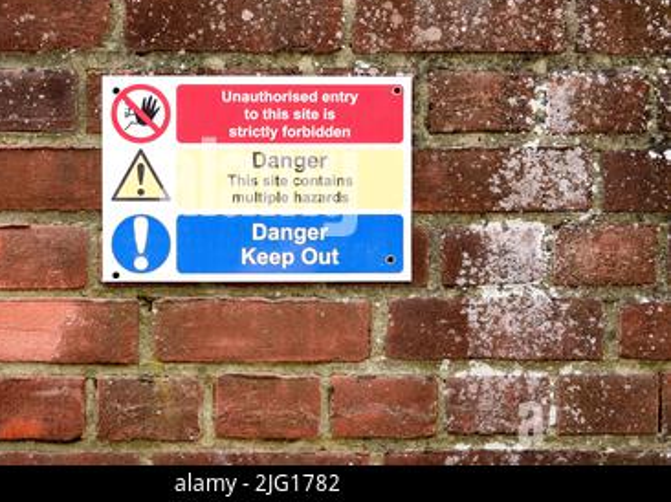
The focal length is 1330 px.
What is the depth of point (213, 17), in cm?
130.5
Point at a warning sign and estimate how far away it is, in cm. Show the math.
Location: (257, 176)
Edges: (107, 180), (407, 176)
Apparent span = √((407 − 107)² + (180 − 176)²) = 300 px
Real span ≈ 29.4 cm
Depth = focal length × real span ÷ apparent span = 1330 × 29.4 ÷ 300 = 130.3 cm
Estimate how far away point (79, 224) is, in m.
1.308
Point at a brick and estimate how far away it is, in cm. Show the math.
Location: (494, 457)
Edges: (385, 458), (604, 457)
Apparent span = √((604 − 385)² + (458 − 457)²) = 219 px
Real span ≈ 21.6 cm
Depth = focal length × real span ÷ apparent span = 1330 × 21.6 ÷ 219 = 131.2 cm
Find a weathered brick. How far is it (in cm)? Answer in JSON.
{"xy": [28, 330], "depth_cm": 131.0}
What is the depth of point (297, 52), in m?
1.309
